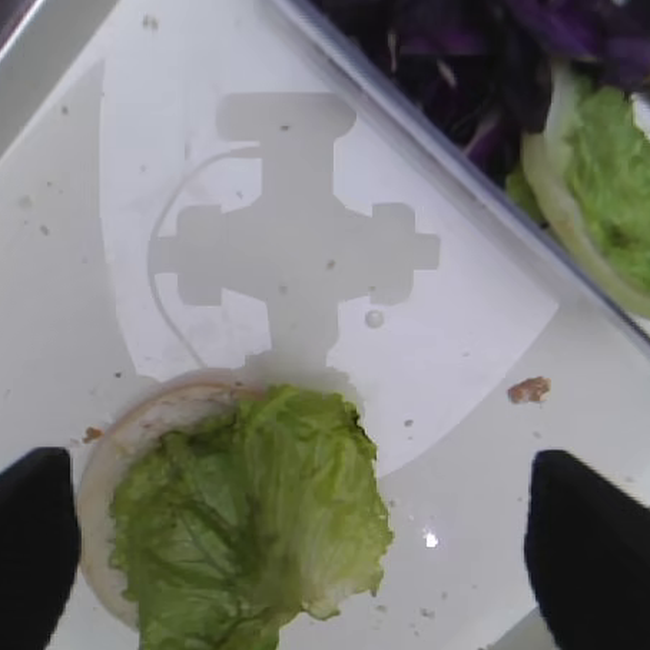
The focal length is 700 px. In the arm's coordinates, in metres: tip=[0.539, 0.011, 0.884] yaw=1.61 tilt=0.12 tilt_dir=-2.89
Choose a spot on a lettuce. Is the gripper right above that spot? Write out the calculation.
Lettuce: pixel (252, 517)
Spot straight below the gripper: (308, 326)
Error right in the image ≈ -0.015 m
Error up in the image ≈ -0.048 m
Image right, in the arm's axes = (cos(yaw), sin(yaw)) = (cos(1.61), sin(1.61)) = (-0.039, 0.999)
Image up, in the arm's axes = (-sin(yaw), cos(yaw)) = (-0.999, -0.039)
Move = error right × image right + error up × image up = -0.015 × (-0.039, 0.999) + (-0.048) × (-0.999, -0.039) = (0.049, -0.013) m
Target = tip + move = (0.539, 0.011) + (0.049, -0.013) = (0.588, -0.002) m
Length of the move = √(0.049² + (-0.013)²) = 0.051 m
Lined up (within 0.02 m)? 0.051 ≥ 0.02, so no
